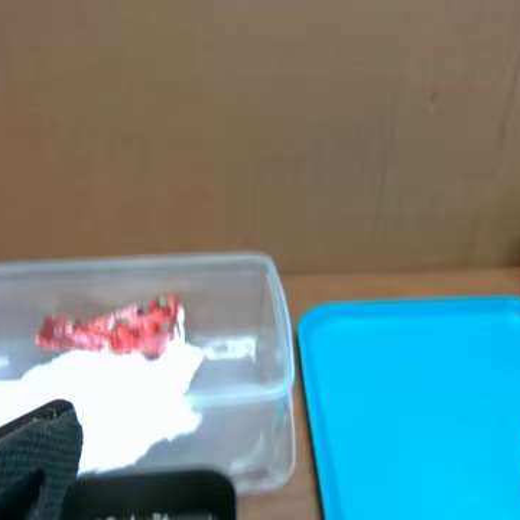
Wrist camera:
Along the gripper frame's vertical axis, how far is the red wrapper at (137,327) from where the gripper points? Move the gripper 19.1 cm down.
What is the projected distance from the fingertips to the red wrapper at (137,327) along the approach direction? 31.7 cm along the approach axis.
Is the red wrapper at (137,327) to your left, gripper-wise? yes
